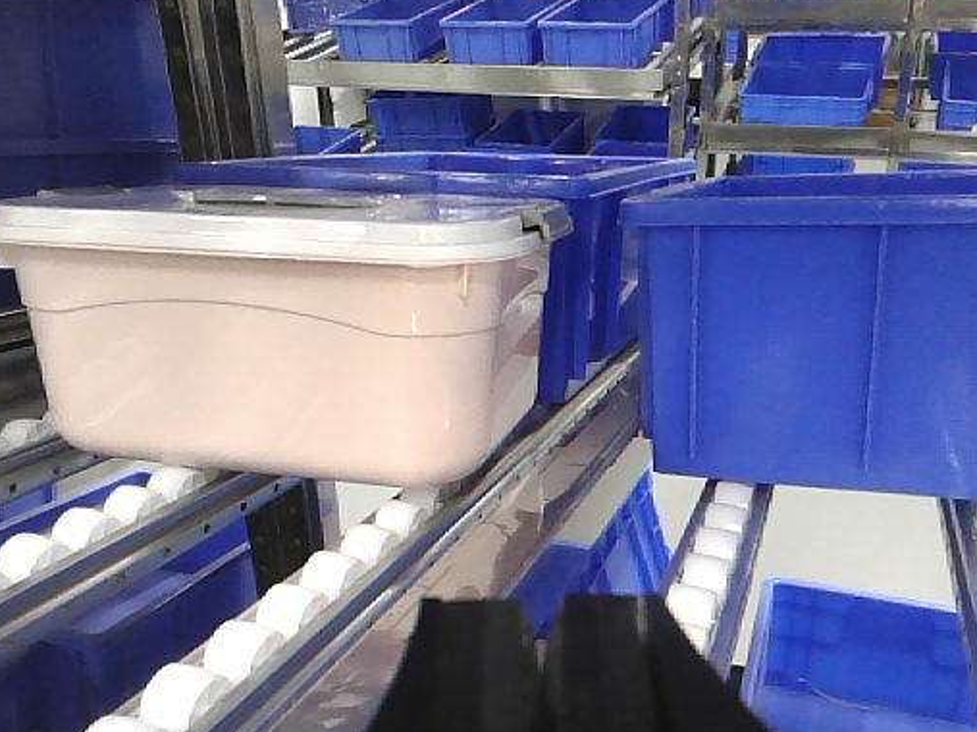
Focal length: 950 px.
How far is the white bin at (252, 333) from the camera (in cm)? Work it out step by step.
Actual span ≈ 28.5 cm
Edges: (33, 324), (537, 345)
Span in the image = sqrt((537 - 33)^2 + (345 - 324)^2) = 504 px
Distance from the camera = focal length * actual span / span in the image = 950 * 28.5 / 504 = 53.7 cm
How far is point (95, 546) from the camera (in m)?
0.51
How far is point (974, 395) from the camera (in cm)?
52.6
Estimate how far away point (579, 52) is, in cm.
217.5
